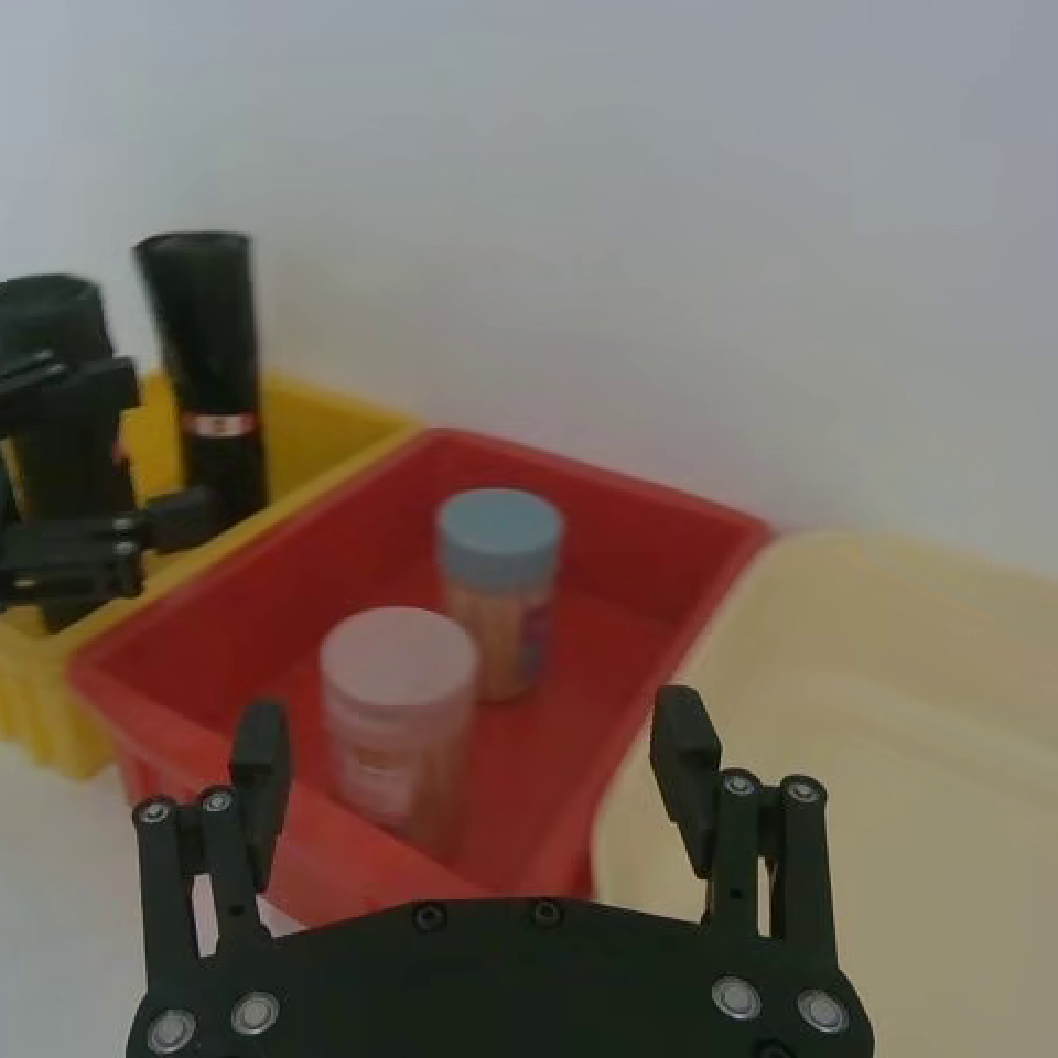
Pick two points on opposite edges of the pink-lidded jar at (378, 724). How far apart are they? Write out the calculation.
Actual size ≈ 4.5 cm
Opposite edges: (324, 718), (466, 735)
Size in pixels = √((466 − 324)² + (735 − 718)²) = 143 px
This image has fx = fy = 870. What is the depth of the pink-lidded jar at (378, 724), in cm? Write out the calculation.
Depth = focal length × actual size ÷ size in pixels = 870 × 4.5 ÷ 143 = 27.4 cm
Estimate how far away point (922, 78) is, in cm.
28.9
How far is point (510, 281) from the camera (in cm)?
40.7
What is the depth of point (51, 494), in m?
0.356
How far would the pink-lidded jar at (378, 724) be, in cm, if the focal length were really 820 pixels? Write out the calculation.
Depth = focal length × actual size ÷ size in pixels = 820 × 4.5 ÷ 143 = 25.8 cm
